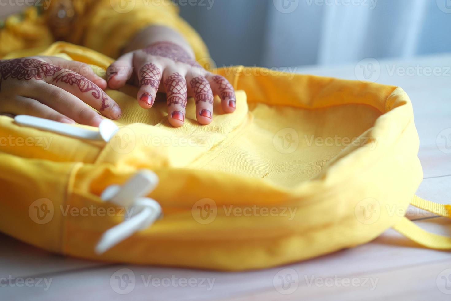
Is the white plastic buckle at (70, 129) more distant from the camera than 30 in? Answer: no
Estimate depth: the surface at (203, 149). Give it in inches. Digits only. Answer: 14.8
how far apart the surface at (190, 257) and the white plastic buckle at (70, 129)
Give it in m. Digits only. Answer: 0.103
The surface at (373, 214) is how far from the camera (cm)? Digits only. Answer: 33.3
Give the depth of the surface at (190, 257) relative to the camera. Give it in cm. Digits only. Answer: 32.2
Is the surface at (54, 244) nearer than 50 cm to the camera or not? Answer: yes
